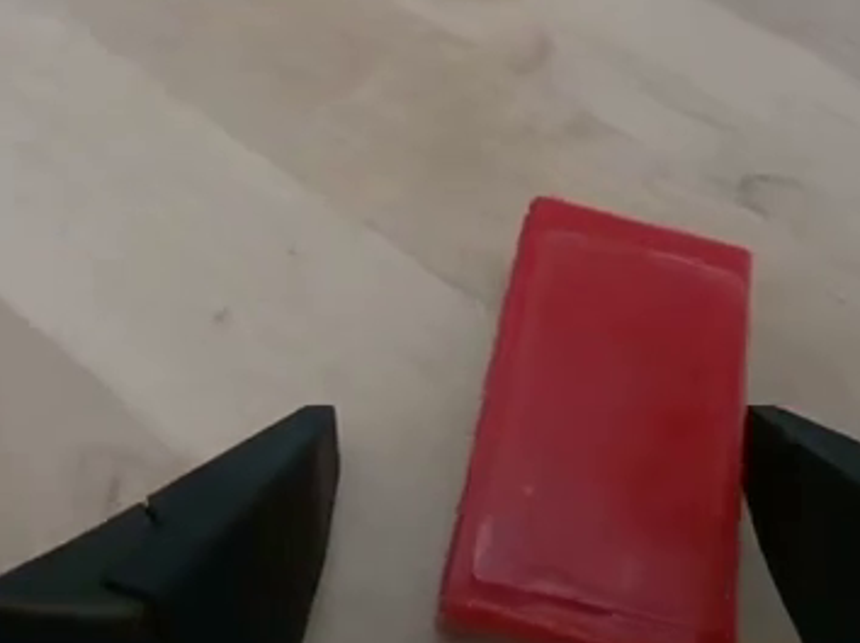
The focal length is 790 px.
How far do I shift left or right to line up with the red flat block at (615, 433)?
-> right by 1.0 cm
